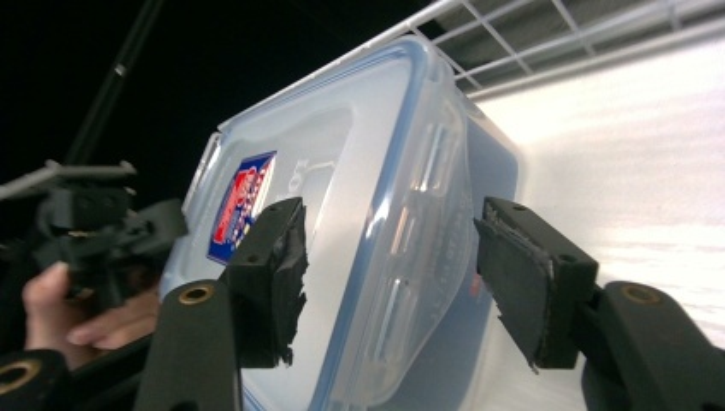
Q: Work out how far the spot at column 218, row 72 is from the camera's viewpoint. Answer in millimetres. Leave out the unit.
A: 1144
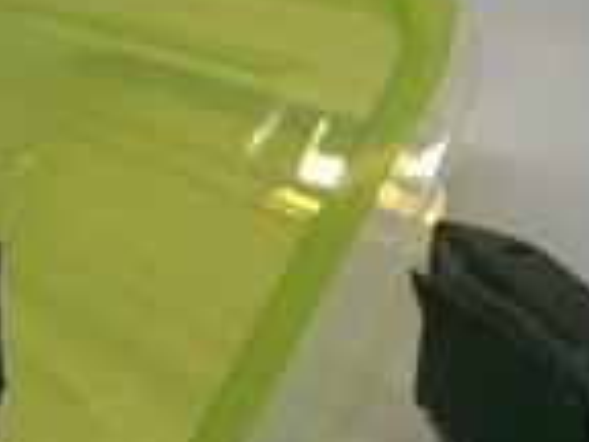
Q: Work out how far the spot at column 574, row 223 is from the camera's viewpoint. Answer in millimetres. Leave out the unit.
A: 163
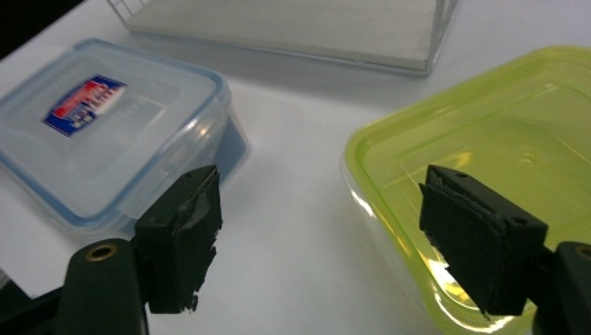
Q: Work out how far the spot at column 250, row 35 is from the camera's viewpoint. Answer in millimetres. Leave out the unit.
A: 318
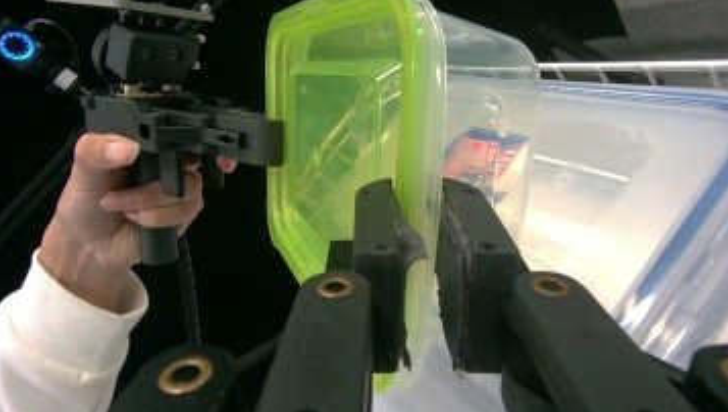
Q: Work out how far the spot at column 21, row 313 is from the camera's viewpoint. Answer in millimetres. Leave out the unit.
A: 318
